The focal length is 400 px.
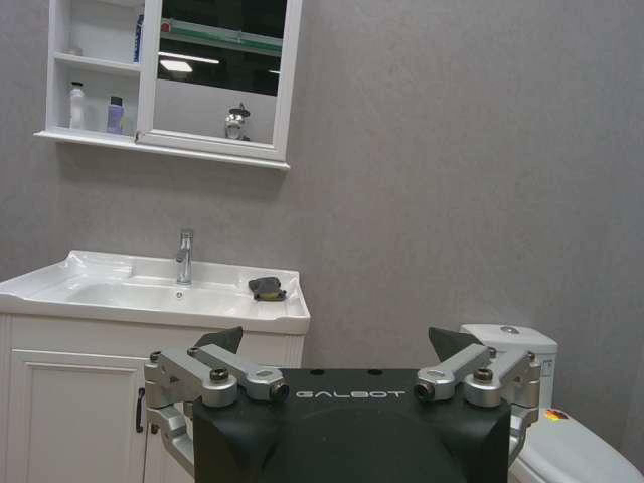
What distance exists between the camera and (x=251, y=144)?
1238mm

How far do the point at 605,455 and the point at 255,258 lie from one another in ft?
3.942

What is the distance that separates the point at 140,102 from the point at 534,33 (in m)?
1.340

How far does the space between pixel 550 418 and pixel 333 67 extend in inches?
53.51

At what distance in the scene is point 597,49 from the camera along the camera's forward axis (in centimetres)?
139.1

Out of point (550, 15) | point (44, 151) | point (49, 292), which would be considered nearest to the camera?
point (49, 292)

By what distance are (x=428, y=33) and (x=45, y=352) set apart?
1.459m

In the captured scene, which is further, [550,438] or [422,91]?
[422,91]

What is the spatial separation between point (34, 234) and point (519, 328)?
173.5 cm

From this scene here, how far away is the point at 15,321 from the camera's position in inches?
35.26

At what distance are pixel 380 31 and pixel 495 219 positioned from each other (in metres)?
0.775

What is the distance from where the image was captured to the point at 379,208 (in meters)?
1.395

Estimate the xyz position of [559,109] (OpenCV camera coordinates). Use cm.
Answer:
(87.6, -48.9, 140.9)

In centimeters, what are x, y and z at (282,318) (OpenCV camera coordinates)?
(-8.5, 17.9, 95.3)

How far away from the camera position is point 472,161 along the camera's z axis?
55.27 inches

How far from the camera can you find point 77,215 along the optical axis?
1290mm

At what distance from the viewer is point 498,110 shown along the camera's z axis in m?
1.387

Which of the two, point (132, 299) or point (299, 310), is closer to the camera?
point (299, 310)

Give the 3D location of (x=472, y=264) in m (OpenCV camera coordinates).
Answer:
(0.575, 0.073, 1.457)

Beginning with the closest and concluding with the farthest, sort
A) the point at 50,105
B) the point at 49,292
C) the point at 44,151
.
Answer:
the point at 49,292, the point at 50,105, the point at 44,151

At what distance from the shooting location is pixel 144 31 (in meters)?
1.145

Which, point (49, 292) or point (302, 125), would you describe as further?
point (302, 125)

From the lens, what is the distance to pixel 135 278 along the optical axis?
1.294 meters
